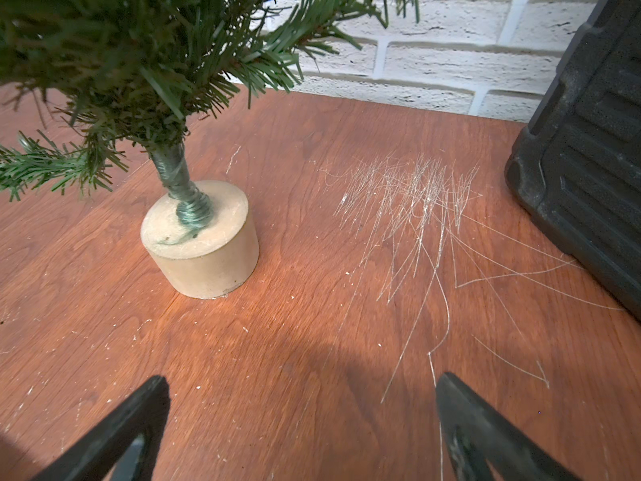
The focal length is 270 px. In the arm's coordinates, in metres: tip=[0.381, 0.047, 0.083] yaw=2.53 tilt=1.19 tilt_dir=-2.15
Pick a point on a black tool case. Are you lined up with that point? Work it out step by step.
Black tool case: pixel (603, 167)
Spot straight below the gripper: (314, 427)
Offset right in the picture: about 0.188 m
Offset up in the picture: about 0.119 m
Picture right, in the arm's axes = (cos(yaw), sin(yaw)) = (cos(2.53), sin(2.53)) = (-0.819, 0.574)
Picture up, in the arm's axes = (-sin(yaw), cos(yaw)) = (-0.574, -0.819)
Move = offset right * picture right + offset up * picture up = 0.188 * (-0.819, 0.574) + 0.119 * (-0.574, -0.819) = (-0.222, 0.010) m
Goal = tip + move = (0.381, 0.047) + (-0.222, 0.010) = (0.159, 0.057) m
Length of the move = sqrt((-0.222)^2 + 0.010^2) = 0.222 m
Lined up (within 0.02 m)? 0.222 >= 0.02, so no
